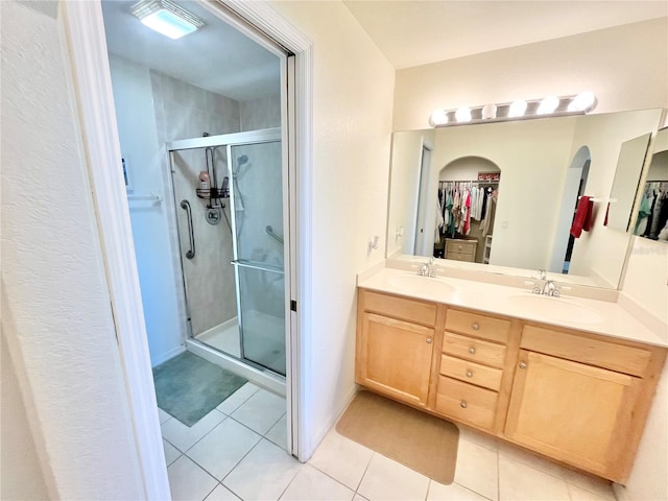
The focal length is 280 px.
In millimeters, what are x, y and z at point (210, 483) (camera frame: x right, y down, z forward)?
(-643, 1213, 1469)

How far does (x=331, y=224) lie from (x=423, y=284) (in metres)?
0.94

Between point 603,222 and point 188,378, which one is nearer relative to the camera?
point 603,222

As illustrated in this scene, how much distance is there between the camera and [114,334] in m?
0.70

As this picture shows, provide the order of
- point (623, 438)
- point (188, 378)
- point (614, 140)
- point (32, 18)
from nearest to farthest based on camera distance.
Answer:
point (32, 18) < point (623, 438) < point (614, 140) < point (188, 378)

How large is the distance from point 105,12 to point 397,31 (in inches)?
58.8

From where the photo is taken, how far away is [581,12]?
1.37 meters

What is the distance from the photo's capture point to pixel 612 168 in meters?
1.61

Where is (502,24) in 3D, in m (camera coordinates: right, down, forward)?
(0.88, -1.18, 1.47)

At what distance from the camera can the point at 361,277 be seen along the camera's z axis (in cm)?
194

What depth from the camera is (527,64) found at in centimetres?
168

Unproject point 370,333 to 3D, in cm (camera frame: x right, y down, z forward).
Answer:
(25, 57, 196)

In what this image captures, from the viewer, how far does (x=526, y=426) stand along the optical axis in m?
1.56

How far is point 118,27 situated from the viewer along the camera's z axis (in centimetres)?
160

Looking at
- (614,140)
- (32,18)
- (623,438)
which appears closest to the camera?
(32,18)

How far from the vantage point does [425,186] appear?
216 cm

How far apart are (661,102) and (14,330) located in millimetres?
2650

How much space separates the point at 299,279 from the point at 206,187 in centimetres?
171

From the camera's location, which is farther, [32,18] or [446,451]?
[446,451]

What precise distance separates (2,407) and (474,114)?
233cm

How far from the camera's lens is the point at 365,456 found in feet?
5.39

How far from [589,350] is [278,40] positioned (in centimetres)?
195

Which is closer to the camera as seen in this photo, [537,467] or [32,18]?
[32,18]
